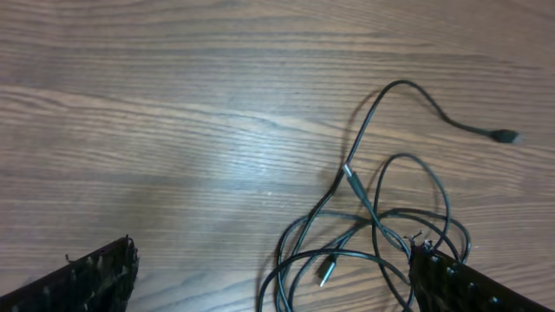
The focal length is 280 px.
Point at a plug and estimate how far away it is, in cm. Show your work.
Position in the image: (326, 268)
Endpoints: (321, 278), (334, 255)
Apparent size = √((334 − 321)² + (278 − 255)²) = 26 px
Real size ≈ 2.9 cm
Distance from the camera = focal length × real size / apparent size = 280 × 2.9 / 26 = 31.2 cm
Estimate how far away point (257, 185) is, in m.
0.293
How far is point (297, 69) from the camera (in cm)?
31.4
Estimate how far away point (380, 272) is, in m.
0.324
